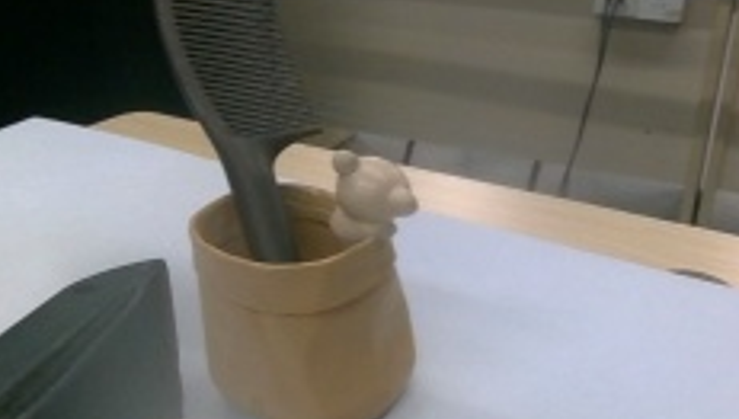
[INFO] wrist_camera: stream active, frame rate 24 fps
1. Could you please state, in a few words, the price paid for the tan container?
The photo cannot tell.
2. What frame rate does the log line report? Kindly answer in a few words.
24 fps
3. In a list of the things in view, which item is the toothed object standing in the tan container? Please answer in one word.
Comb
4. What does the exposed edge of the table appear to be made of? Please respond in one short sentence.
It appears to be made of light-coloured wood.
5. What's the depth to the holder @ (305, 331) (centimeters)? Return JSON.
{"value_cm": 24.6}
